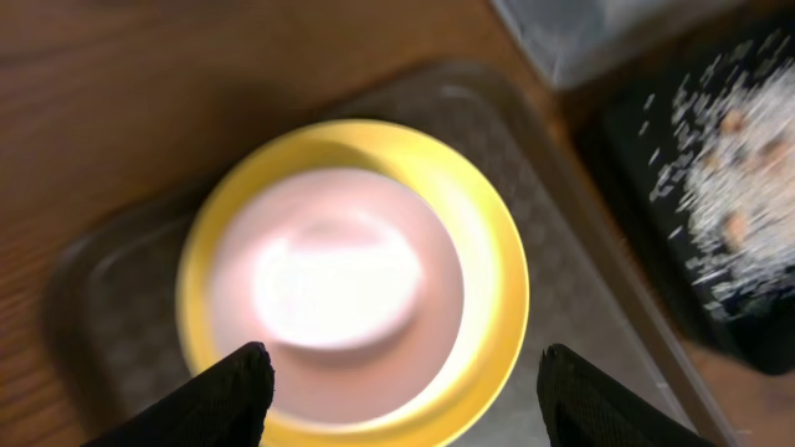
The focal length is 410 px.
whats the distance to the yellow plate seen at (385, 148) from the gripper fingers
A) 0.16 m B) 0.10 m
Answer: A
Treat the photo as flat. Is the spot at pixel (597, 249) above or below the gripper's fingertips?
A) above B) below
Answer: A
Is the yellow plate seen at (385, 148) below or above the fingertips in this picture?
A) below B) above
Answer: B
